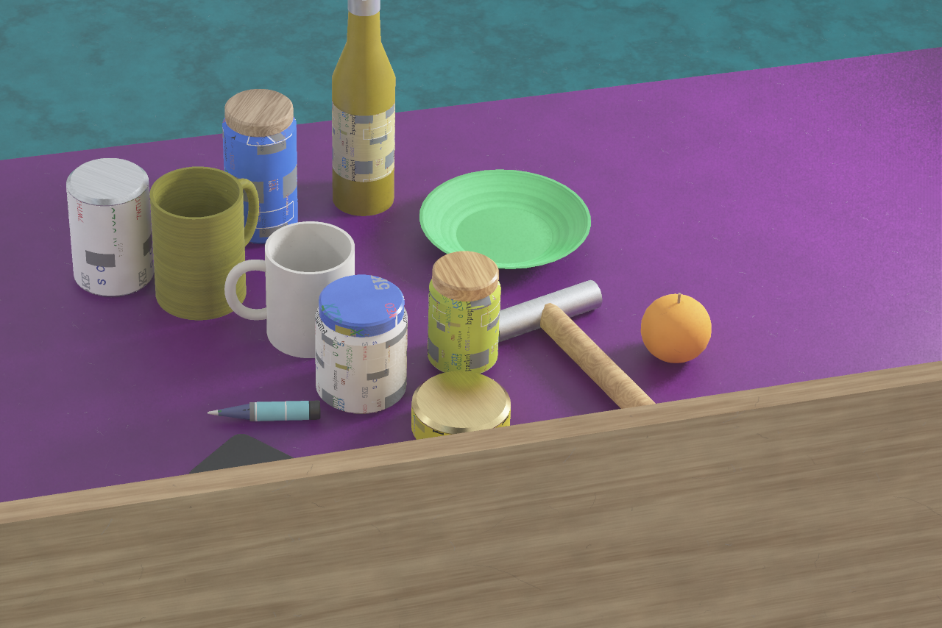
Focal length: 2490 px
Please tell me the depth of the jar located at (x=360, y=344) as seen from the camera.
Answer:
211 cm.
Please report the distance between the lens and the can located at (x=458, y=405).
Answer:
213 cm.
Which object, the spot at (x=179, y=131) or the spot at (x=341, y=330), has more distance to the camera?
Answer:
The spot at (x=179, y=131).
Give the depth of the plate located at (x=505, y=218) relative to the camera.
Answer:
240 cm.
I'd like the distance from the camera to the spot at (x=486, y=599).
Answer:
170 cm.
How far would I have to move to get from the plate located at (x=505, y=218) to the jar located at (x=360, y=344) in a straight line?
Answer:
34 cm.
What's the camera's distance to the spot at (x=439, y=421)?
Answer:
211 cm.
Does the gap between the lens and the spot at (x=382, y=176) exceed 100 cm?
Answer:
Yes.
